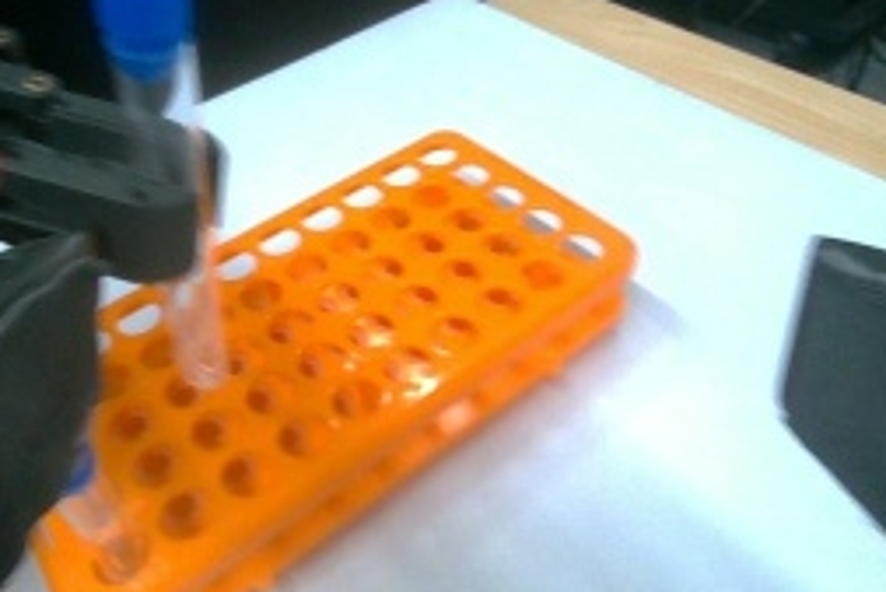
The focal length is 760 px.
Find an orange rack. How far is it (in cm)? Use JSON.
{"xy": [393, 334], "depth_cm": 28.7}
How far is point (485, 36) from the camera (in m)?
0.55
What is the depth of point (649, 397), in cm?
30.8
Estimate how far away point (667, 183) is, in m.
0.40
